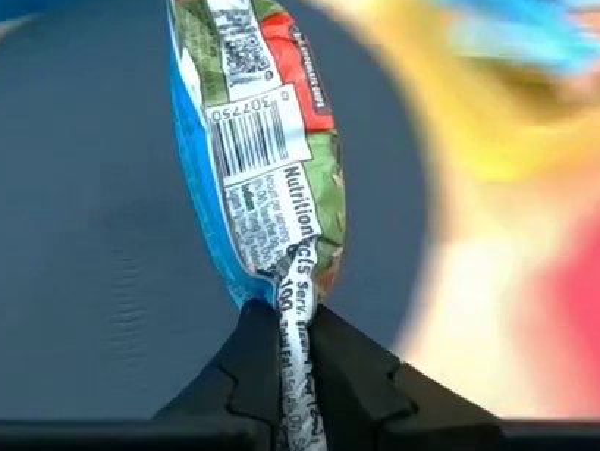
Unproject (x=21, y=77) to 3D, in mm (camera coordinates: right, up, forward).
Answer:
(-210, 112, 335)

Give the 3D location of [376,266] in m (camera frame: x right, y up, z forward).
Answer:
(0.042, -0.023, 0.273)

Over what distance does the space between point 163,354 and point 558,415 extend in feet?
0.667

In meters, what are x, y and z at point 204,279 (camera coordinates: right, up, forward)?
(-0.056, -0.032, 0.273)

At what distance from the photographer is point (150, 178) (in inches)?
11.78

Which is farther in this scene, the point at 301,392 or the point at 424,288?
the point at 424,288

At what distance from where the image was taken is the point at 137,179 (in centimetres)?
29.9

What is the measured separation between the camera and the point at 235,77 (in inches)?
4.36

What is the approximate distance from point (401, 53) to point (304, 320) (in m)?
0.281

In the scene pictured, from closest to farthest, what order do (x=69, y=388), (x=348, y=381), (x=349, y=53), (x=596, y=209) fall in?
(x=348, y=381), (x=69, y=388), (x=596, y=209), (x=349, y=53)

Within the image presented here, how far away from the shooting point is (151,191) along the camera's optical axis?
29.5 centimetres

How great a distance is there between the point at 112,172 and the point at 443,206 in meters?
0.209

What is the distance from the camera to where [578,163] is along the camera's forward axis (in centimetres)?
29.4

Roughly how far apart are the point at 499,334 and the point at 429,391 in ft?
0.702

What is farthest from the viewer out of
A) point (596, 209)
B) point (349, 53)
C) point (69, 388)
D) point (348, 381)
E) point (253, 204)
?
point (349, 53)

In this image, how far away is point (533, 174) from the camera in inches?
11.58

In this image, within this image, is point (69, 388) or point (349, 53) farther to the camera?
point (349, 53)

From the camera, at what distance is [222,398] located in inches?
2.38

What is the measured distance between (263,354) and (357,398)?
1.7 cm

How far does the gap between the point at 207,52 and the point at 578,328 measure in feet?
0.785

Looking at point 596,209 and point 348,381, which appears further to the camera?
point 596,209

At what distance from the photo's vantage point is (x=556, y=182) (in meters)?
0.291

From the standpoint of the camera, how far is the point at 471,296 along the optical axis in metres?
0.268
